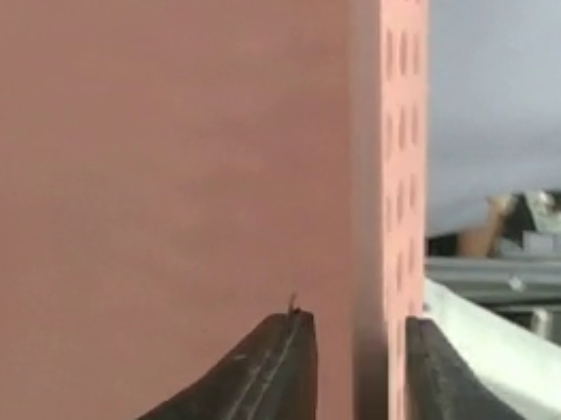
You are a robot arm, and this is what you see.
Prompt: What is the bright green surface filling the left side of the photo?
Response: It's pinkish, not green; it looks like a flat panel.

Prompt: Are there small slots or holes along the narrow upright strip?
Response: Yes, the strip has rows of small slots in it.

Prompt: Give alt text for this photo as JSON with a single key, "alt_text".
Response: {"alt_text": "Blurry close-up of a large pinkish panel with a slotted edge, dark gripper fingers at the bottom and clutter at the right"}

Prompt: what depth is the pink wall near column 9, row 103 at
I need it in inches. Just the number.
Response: 8.8

